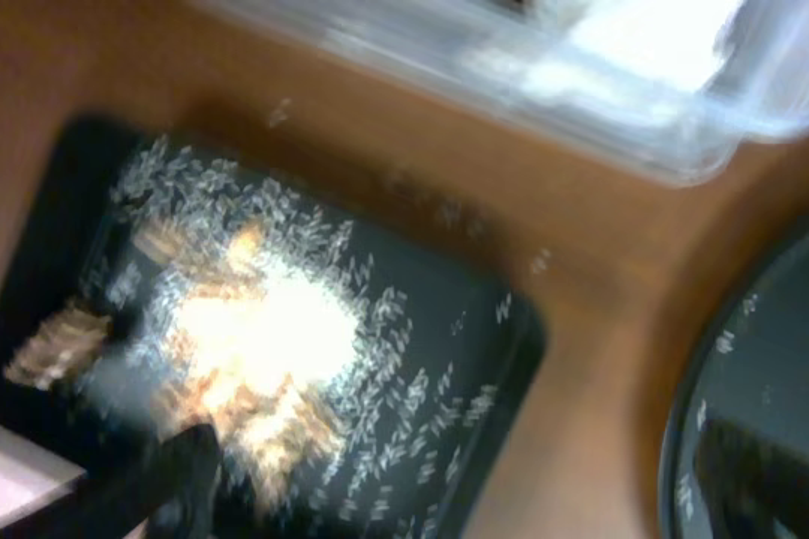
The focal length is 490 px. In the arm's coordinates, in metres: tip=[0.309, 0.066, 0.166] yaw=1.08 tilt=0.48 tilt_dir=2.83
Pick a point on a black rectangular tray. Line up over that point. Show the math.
Black rectangular tray: at (477, 327)
Spot straight below the gripper: (490, 338)
Gap right in the picture ≈ -0.007 m
Gap up in the picture ≈ 0.005 m
Picture right, in the arm's axes = (cos(yaw), sin(yaw)) = (cos(1.08), sin(1.08)) = (0.471, 0.882)
Picture up, in the arm's axes = (-sin(yaw), cos(yaw)) = (-0.882, 0.471)
Move = gap right · picture right + gap up · picture up = -0.007 · (0.471, 0.882) + 0.005 · (-0.882, 0.471) = (-0.008, -0.004) m
Target = tip + move = (0.309, 0.066) + (-0.008, -0.004) = (0.301, 0.062) m
Length of the move = √((-0.008)² + (-0.004)²) = 0.009 m
Already lined up (within 0.02 m)? 0.009 < 0.02, so yes
